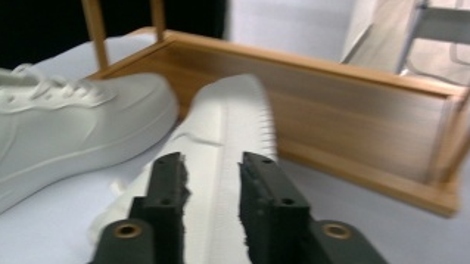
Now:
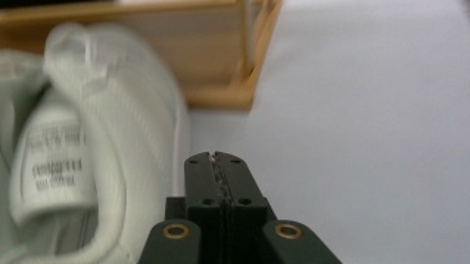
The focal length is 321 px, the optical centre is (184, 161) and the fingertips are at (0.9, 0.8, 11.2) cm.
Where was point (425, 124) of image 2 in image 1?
out of view
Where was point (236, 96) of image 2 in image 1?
[436, 200]
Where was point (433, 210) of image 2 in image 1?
out of view
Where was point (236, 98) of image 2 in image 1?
[436, 201]
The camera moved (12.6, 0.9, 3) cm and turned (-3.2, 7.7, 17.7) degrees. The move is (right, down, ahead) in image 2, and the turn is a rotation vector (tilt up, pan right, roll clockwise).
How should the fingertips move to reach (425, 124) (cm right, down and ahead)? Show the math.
In image 1: out of view, so can't triangulate
Depth by eye ~ 21.3 cm
Right of the camera ~ 16.2 cm
Down from the camera ~ -2.5 cm
Offset = (right, down, depth) - fingertips = (16.2, -2.5, 21.3) - (0.9, 0.8, 11.2) = (15.3, -3.3, 10.1) cm
If I closed now, would that point be between the fingertips? no
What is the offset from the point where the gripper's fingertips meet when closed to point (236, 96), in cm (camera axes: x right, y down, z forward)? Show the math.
In image 1: (436, 200)
Lens distortion: small
With the camera's turn undone = (436, 200) rotated by (3.2, -7.7, -17.7) degrees = (371, 114)
Disparity in x = 371 - 236 = 135 px
Pixels from centre = 371 - 184 = 187 px
Depth = (focal length * move right - pixels from centre * move ahead) / disparity = (321 * 12.6 - 187 * 3) / 135 = (4044.6 - 561) / 135 = 3483.6 / 135 = 25.8 cm
Right of the camera = (x - centre x) * depth / focal length = (236 - 184) * 25.8 / 321 = 4.2 cm
Down from the camera = (y - centre y) * depth / focal length = (96 - 161) * 25.8 / 321 = -5.2 cm
Offset = (right, down, depth) - fingertips = (4.2, -5.2, 25.8) - (0.9, 0.8, 11.2) = (3.3, -6.0, 14.6) cm
If I closed now, would that point be between the fingertips? no
